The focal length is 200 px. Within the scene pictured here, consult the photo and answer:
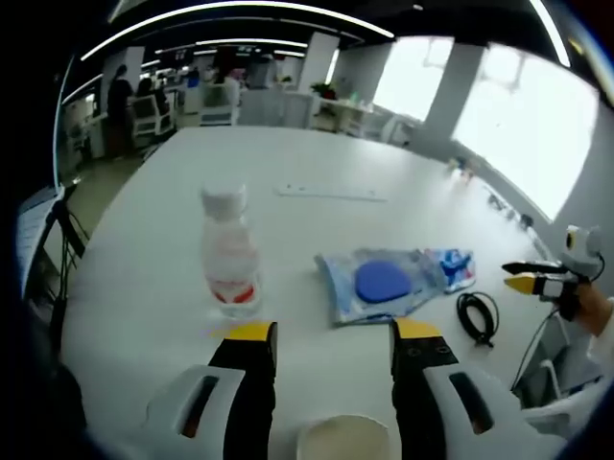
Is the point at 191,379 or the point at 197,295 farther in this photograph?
the point at 197,295

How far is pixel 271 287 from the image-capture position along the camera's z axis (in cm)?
27.0

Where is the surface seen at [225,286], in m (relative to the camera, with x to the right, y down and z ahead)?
(-0.085, 0.042, 0.153)

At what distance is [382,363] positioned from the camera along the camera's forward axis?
0.221m

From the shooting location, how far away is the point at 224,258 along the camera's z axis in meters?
0.140

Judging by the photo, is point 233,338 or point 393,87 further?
point 393,87

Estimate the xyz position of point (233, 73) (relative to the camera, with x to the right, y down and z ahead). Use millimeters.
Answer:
(-1194, -2085, 1778)

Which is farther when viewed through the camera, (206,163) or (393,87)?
(393,87)

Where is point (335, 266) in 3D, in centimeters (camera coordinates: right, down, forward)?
(1.3, 4.6, 30.3)

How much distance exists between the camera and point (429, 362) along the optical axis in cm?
6.4

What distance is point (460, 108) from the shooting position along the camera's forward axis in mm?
1893

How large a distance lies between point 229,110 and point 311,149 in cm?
182.5

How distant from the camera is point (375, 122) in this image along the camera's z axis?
2.641 meters

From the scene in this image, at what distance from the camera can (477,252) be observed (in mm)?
477

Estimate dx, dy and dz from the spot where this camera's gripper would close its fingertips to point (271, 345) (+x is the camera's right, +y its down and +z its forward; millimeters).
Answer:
(-24, 2, -39)

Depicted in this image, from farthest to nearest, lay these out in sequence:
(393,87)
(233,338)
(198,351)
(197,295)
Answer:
(393,87) → (197,295) → (198,351) → (233,338)

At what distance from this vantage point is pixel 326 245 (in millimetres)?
357

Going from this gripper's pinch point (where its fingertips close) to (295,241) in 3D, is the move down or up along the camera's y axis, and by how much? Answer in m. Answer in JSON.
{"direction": "up", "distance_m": 0.040}

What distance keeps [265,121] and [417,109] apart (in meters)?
2.753

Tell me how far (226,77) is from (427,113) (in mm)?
2817

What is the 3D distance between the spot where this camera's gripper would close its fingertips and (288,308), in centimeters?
14.6

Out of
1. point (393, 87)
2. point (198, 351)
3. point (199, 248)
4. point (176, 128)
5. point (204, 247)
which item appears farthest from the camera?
point (393, 87)

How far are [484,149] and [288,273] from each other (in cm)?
267.7

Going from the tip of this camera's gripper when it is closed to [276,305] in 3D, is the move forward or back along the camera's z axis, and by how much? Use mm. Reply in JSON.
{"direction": "forward", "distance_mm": 129}

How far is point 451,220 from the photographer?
0.567 meters

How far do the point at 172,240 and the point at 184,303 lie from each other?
0.128 metres

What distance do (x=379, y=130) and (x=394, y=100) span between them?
1077 millimetres
